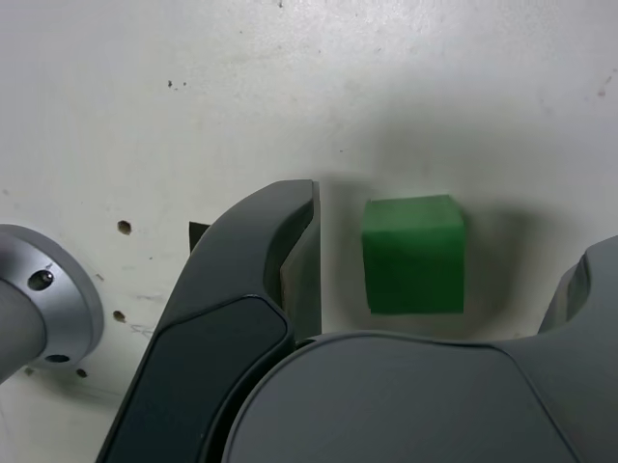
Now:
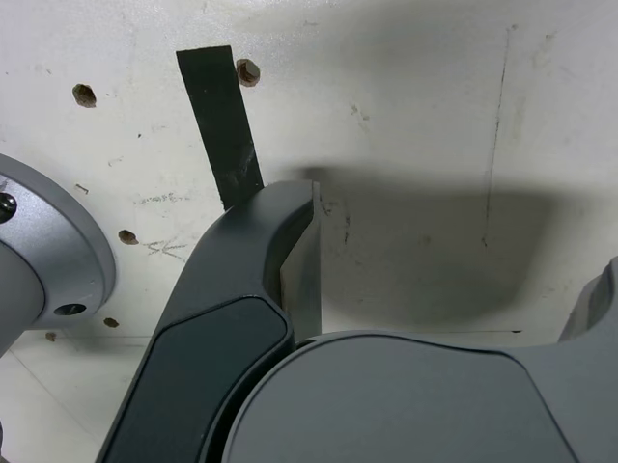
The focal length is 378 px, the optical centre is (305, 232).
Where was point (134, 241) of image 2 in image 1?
[123, 320]
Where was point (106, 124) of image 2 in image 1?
[132, 246]
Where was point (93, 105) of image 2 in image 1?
[127, 234]
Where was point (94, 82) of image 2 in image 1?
[134, 221]
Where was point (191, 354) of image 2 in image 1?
on the gripper
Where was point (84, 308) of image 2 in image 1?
[67, 359]
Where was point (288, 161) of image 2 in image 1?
hidden
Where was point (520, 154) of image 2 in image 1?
hidden
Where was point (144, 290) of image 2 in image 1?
[117, 356]
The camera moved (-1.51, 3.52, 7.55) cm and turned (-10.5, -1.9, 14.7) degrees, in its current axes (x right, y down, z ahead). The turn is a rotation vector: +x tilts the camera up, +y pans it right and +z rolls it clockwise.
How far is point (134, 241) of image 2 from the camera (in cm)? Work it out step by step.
Same point in image 1: (123, 320)
Lens distortion: small
Without the rotation = (123, 320) rotated by (10.5, 1.9, -14.7) degrees = (162, 288)
Disparity in y = 288 - 241 = 47 px
Pixels from centre = 288 - 232 = 56 px
Depth = (focal length × move down - pixels from centre × move ahead) / disparity = (378 × 3.52 - 56 × 7.55) / 47 = (1330.56 - 422.8) / 47 = 907.76 / 47 = 19.3 cm
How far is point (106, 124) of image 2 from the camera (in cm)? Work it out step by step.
Same point in image 1: (132, 246)
Lens distortion: small
Without the rotation = (132, 246) rotated by (10.5, 1.9, -14.7) degrees = (147, 219)
Disparity in y = 219 - 124 = 95 px
Pixels from centre = 219 - 232 = -13 px
Depth = (focal length × move down - pixels from centre × move ahead) / disparity = (378 × 3.52 - (-13) × 7.55) / 95 = (1330.56 - (-98.15)) / 95 = 1428.71 / 95 = 15.0 cm
